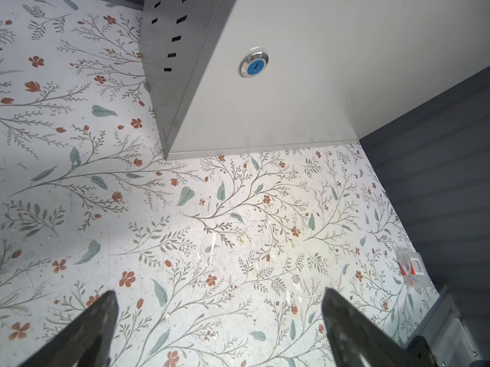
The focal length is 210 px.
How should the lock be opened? Gently turn a matching key
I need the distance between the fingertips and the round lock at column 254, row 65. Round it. 18 cm
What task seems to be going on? Unclear; perhaps approaching a metal cabinet
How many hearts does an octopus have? Three
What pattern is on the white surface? It has a floral print of thin branching stems, grey-green leaves and small orange-brown flowers.
